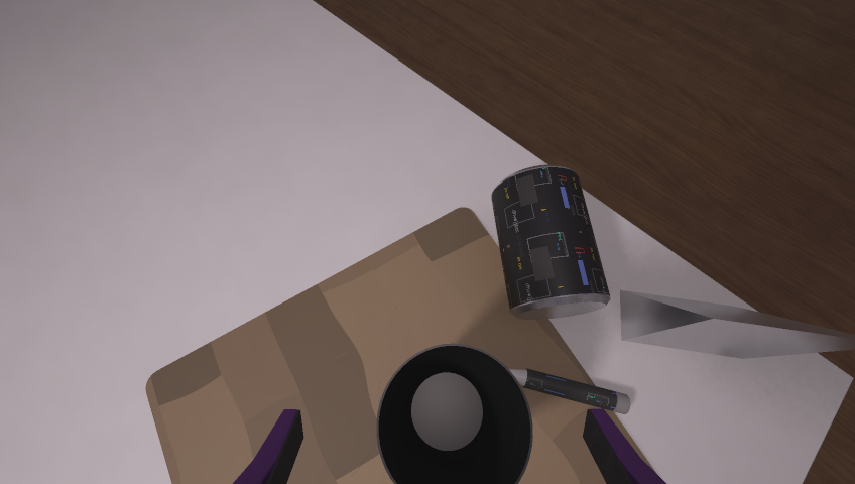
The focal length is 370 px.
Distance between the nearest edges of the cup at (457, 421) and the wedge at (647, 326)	118 millimetres
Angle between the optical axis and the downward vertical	21 deg
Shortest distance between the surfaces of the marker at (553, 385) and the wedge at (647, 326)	43 millimetres
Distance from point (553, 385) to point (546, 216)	130 millimetres
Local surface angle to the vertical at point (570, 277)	89 deg
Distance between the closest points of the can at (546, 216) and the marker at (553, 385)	38 millimetres
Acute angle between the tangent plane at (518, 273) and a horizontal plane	58 deg
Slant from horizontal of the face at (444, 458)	84 deg
